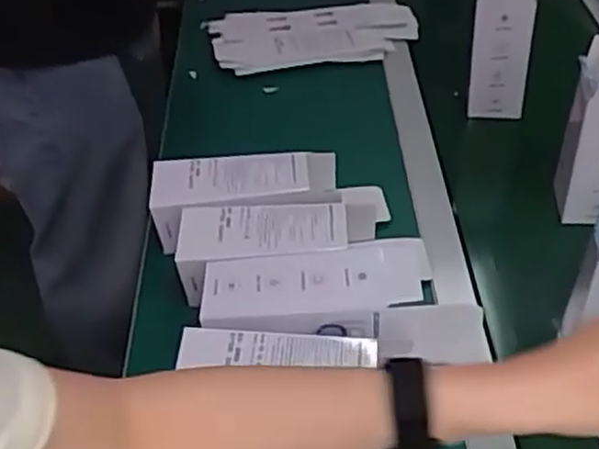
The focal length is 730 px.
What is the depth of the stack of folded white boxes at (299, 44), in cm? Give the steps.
Edge pixels: (211, 46), (418, 25)
Actual span: about 31.0 cm
Span in the image = sqrt((418 - 211)^2 + (46 - 25)^2) = 208 px
Distance from the camera = focal length * actual span / span in the image = 730 * 31.0 / 208 = 108.8 cm
